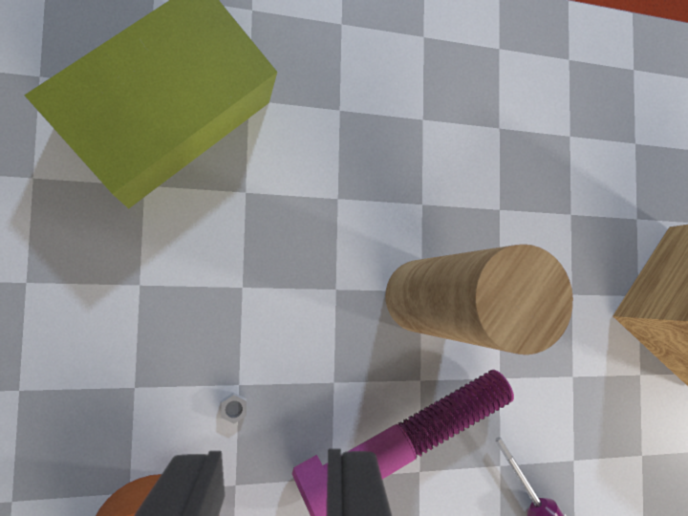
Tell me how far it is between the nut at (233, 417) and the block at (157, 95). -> They're about 4.8 inches apart.
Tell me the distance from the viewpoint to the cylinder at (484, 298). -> The cylinder at (484, 298) sits about 5.5 inches away.
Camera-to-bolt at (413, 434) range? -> That's 7.7 inches.
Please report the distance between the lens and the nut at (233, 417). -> It's roughly 7.6 inches from the lens.
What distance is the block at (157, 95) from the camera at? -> About 6.6 inches from the camera.
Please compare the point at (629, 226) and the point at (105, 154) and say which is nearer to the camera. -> The point at (105, 154) is closer.
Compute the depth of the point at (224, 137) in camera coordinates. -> The camera is 8.0 inches from the point at (224, 137).
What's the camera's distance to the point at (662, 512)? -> Close to 9.6 inches.
